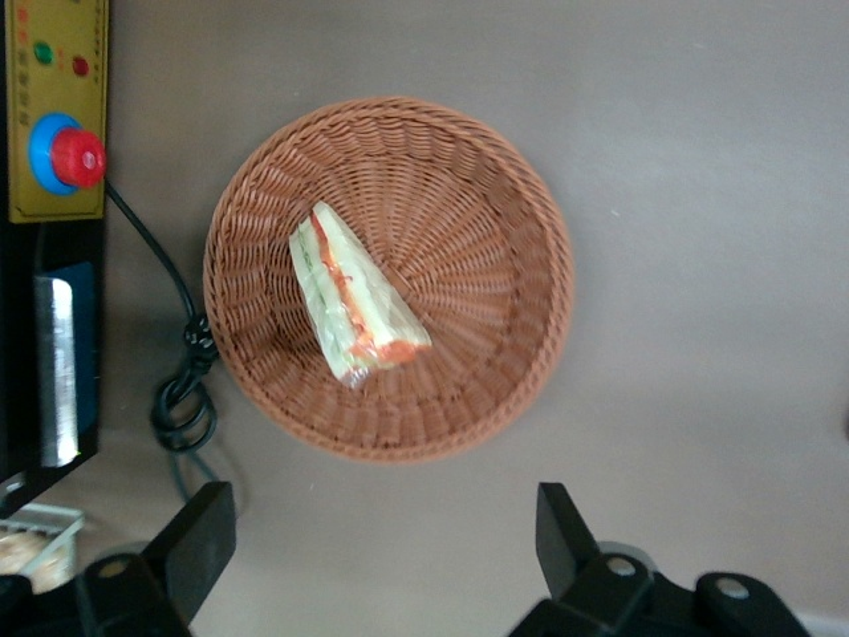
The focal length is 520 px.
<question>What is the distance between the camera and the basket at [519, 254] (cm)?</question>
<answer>42.8cm</answer>
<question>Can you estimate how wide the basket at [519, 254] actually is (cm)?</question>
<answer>28.9cm</answer>
